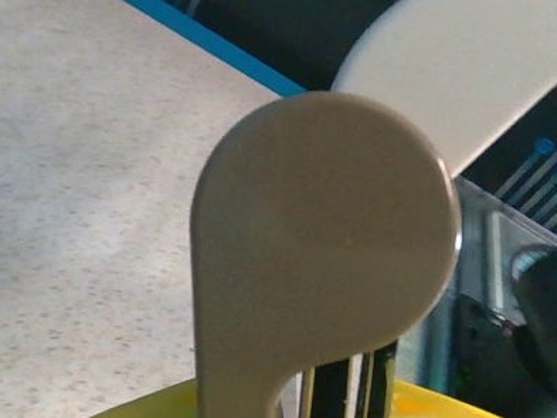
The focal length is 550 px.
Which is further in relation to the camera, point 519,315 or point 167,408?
point 519,315

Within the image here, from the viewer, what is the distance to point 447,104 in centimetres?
6.3

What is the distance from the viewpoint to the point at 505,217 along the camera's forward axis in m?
0.638

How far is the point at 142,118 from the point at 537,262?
1.066ft

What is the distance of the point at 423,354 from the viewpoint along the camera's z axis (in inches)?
16.60

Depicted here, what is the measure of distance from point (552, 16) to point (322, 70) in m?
0.594

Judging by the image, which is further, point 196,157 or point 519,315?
point 519,315

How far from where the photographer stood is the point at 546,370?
341 mm

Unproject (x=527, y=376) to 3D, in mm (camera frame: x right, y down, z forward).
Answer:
(162, 109, 353)

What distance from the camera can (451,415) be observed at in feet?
0.242

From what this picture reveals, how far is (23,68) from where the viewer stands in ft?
1.454

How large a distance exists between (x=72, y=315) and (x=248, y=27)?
0.430 metres

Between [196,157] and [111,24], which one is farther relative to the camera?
[111,24]

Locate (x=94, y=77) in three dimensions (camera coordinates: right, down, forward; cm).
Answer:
(-15.9, -11.4, 47.8)

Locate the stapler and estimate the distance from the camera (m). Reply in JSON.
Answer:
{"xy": [321, 233], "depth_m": 0.055}

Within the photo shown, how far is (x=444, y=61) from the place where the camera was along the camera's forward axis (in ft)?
0.205

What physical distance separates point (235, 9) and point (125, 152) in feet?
0.931

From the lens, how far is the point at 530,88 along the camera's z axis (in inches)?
2.49
